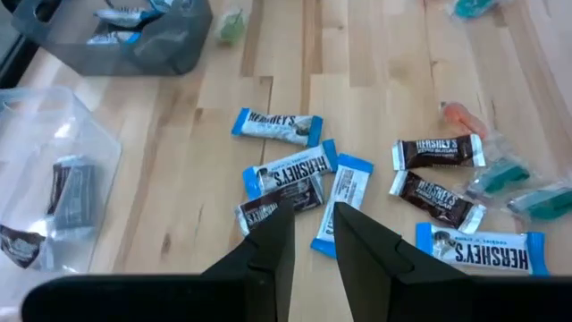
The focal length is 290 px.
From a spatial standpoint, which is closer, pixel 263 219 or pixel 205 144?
pixel 263 219

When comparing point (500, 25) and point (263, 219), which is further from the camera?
point (500, 25)

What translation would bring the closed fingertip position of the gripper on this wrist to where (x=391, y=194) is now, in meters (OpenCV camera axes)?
(0.083, 0.009, 0.152)

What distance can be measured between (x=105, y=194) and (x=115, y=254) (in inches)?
2.61

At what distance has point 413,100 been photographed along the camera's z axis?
300mm

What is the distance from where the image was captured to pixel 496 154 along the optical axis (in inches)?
10.16

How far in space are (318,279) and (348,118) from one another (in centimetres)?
16.0

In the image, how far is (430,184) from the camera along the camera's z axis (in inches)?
9.89

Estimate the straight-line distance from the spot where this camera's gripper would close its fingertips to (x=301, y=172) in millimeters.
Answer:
164

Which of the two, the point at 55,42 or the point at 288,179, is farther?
the point at 55,42

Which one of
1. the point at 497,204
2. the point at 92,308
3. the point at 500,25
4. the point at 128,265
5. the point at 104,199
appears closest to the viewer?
the point at 92,308

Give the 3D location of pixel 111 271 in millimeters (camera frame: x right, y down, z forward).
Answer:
(-165, 100, 267)

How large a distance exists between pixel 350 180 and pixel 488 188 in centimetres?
11.6

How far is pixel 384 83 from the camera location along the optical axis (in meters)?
0.314

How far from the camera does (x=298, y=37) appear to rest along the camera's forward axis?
1.185 feet

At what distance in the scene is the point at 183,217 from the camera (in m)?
0.280

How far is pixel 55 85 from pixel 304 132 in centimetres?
34.9

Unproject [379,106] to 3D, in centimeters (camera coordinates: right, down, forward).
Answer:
(9.5, -5.9, 30.3)

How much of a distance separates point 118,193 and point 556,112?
0.442 metres

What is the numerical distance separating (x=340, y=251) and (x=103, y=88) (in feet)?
1.301

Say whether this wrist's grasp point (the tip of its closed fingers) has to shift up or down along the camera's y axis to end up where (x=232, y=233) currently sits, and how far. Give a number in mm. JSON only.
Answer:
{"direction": "down", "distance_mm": 45}

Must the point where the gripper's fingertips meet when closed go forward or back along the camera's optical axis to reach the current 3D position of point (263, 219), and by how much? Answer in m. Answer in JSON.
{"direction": "forward", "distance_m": 0.151}

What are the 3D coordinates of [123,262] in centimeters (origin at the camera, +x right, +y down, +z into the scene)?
(-15.4, 9.2, 26.9)

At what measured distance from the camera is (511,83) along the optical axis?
29.3 cm

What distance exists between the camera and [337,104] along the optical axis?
0.311 m

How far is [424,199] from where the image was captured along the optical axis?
0.248m

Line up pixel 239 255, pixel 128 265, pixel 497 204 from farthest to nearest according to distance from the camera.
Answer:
pixel 128 265, pixel 497 204, pixel 239 255
